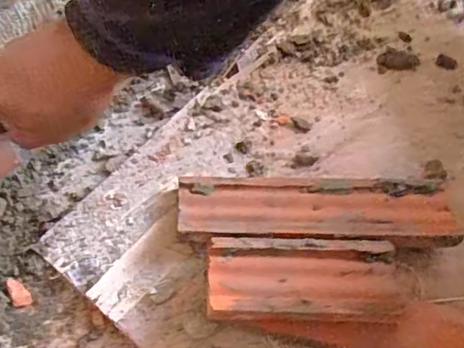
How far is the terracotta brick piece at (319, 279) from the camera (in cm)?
42.1
